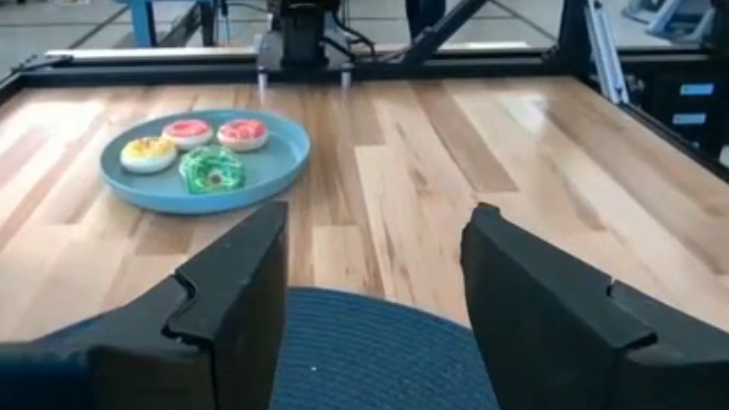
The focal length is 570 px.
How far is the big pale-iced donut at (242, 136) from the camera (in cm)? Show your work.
Physical span ≈ 4.8 cm
Edge pixels: (217, 135), (266, 135)
Span in the image = 266 - 217 = 49 px
Distance from the camera = focal length × physical span / span in the image = 570 × 4.8 / 49 = 55.8 cm
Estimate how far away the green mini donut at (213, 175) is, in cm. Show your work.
Physical span ≈ 5.3 cm
Edge pixels: (180, 172), (241, 167)
Span in the image = √((241 - 180)² + (172 - 167)²) = 61 px
Distance from the camera = focal length × physical span / span in the image = 570 × 5.3 / 61 = 49.5 cm
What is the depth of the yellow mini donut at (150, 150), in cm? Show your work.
Physical span ≈ 5.0 cm
Edge pixels: (120, 155), (176, 155)
Span in the image = 176 - 120 = 56 px
Distance from the camera = focal length × physical span / span in the image = 570 × 5.0 / 56 = 50.9 cm
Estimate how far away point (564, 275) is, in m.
0.076
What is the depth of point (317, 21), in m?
0.736
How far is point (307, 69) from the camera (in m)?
0.762
